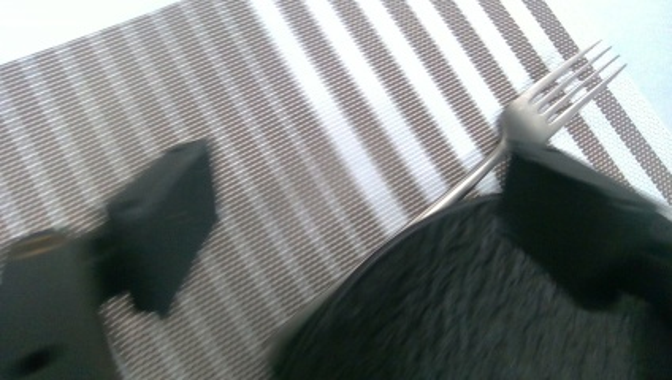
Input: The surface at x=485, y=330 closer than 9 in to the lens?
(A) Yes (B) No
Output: (A)
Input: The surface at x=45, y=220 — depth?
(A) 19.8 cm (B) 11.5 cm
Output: (B)
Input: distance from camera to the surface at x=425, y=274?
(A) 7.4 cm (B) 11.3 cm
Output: (B)
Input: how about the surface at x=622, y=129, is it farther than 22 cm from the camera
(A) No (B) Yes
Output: (A)
